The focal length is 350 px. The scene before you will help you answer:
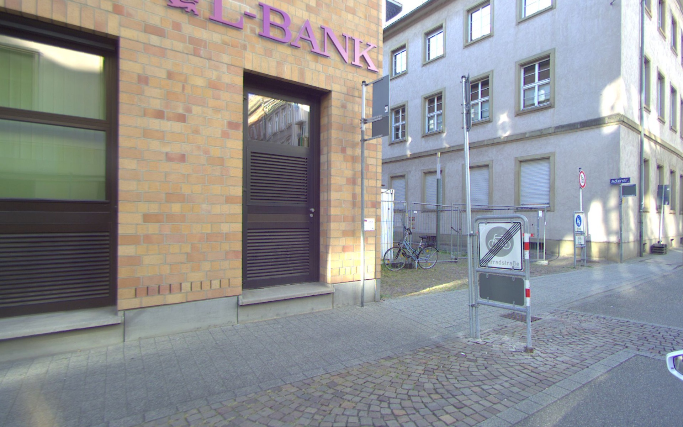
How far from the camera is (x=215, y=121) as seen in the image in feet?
15.8

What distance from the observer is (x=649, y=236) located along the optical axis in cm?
1621

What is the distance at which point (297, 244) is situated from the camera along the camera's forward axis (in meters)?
5.97

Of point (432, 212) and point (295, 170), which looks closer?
point (295, 170)

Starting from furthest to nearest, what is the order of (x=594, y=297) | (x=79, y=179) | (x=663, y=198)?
(x=663, y=198) > (x=594, y=297) > (x=79, y=179)

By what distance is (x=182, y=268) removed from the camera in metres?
4.55

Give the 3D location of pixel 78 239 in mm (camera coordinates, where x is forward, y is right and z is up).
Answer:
(4207, -3197, -267)

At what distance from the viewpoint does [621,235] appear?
13585 millimetres

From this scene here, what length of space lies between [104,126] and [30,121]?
775 millimetres

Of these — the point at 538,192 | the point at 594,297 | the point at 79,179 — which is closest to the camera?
the point at 79,179

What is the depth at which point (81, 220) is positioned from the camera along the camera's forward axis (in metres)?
4.24

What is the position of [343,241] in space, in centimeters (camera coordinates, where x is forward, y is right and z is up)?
(608, -1, -42)

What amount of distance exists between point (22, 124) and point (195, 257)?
8.09 feet

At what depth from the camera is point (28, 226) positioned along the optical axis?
3.99 m

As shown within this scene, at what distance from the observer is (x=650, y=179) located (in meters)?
16.4

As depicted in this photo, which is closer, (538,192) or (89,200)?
(89,200)

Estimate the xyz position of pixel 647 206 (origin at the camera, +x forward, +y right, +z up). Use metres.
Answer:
(16.11, 13.98, 0.40)

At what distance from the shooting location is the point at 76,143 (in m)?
4.38

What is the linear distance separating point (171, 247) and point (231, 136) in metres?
1.65

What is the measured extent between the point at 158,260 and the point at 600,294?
8.33m

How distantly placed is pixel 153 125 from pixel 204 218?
1.28 metres

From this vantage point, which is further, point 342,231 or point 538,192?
point 538,192

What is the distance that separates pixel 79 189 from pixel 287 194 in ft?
9.14
